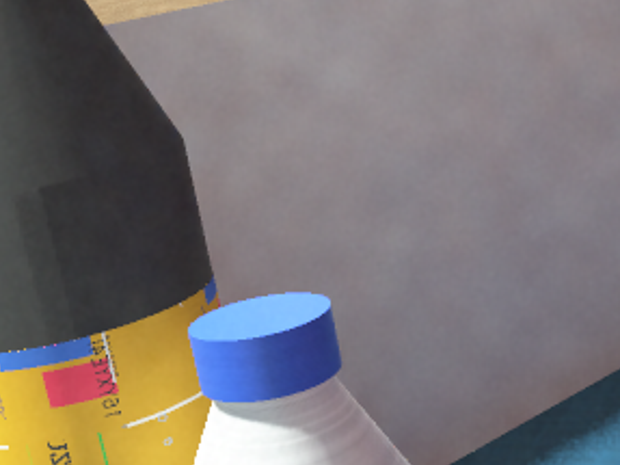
* **distance from camera to the spot at (556, 234):** 53.3 centimetres
* **Euclidean distance the spot at (556, 234) to the spot at (392, 122):** 12.0 centimetres
* **the spot at (469, 223) observed depth:** 49.4 centimetres
* **the spot at (545, 3) distance from the spot at (376, 204):** 14.0 centimetres
* **distance camera to the spot at (376, 204):** 45.8 centimetres
* **camera depth of the spot at (545, 3):** 52.1 centimetres
* **range to the spot at (392, 122):** 46.2 centimetres
